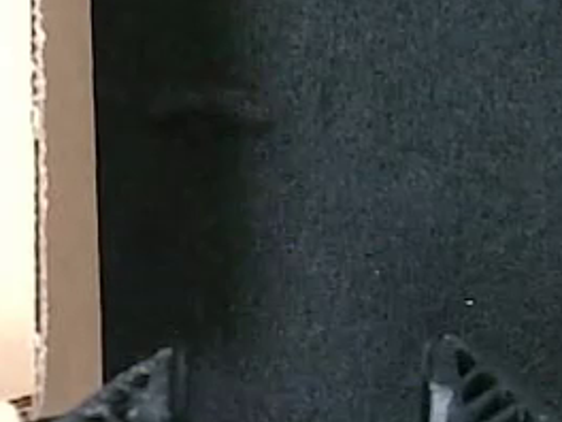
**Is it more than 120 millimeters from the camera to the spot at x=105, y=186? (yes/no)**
Yes

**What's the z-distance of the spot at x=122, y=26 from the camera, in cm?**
19.1 centimeters

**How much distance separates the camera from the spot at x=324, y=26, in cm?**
18.9 centimeters

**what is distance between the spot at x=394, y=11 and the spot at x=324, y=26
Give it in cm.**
1.4 centimeters

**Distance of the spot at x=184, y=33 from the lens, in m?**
0.190 meters

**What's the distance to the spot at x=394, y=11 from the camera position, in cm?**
18.9 centimeters

